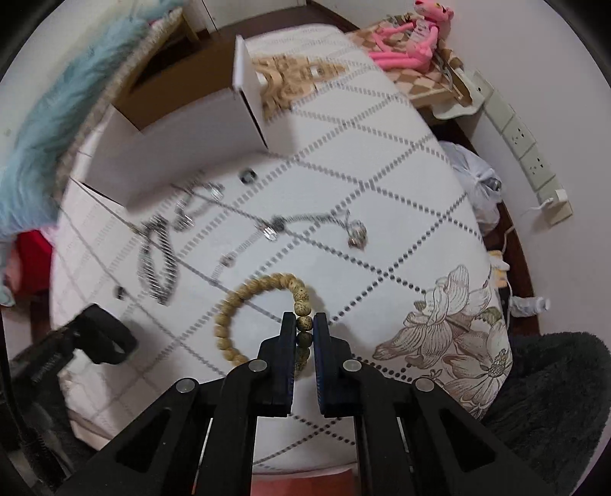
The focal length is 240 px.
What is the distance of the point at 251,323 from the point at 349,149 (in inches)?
6.10

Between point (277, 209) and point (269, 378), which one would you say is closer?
point (269, 378)

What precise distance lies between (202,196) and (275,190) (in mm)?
68

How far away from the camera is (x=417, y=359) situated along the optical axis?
0.434 feet

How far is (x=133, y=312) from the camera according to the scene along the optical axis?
0.573 feet

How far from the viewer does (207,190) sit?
18.9 cm

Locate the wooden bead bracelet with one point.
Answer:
(244, 298)

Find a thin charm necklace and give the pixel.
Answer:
[278, 224]

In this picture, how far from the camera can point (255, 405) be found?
6.3 centimetres

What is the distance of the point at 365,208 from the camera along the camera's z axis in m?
0.16

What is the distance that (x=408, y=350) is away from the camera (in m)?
0.14

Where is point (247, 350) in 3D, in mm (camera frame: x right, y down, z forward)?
(-39, 63, 152)

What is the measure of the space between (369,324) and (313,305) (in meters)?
0.04

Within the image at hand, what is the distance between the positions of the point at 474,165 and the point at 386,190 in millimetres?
484

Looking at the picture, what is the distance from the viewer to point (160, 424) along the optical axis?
0.04m

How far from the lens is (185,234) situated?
0.598ft

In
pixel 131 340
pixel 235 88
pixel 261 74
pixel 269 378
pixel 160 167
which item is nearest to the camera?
pixel 269 378

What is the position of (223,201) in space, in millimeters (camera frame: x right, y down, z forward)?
(-66, -48, 183)

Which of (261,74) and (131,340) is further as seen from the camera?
(261,74)

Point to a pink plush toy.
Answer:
(416, 34)
